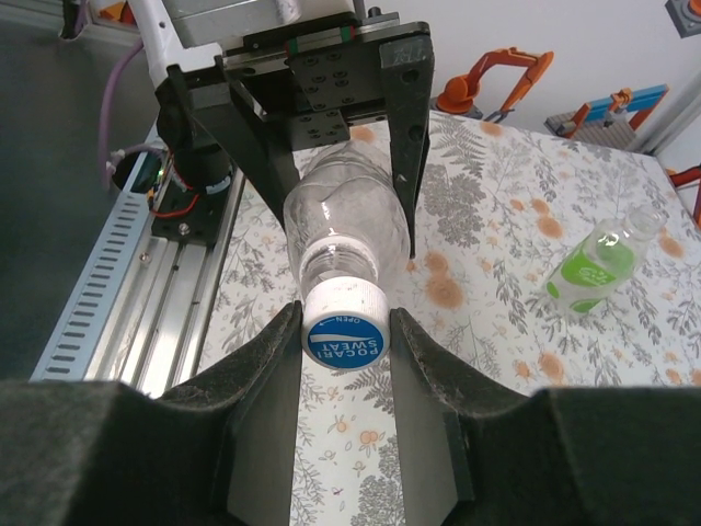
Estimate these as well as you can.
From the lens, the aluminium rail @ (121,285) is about 43.2 centimeters away.
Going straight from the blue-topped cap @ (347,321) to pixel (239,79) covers 13.6 centimeters.
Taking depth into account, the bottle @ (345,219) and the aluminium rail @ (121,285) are 34.5 centimeters apart.
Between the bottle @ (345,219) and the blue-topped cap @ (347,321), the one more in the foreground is the blue-topped cap.
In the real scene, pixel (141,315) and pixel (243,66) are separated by 31.0 centimeters, point to point.
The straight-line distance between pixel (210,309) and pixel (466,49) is 58.8 centimeters.
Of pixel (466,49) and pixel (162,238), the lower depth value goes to pixel (162,238).
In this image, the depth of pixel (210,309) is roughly 44.1 centimeters.
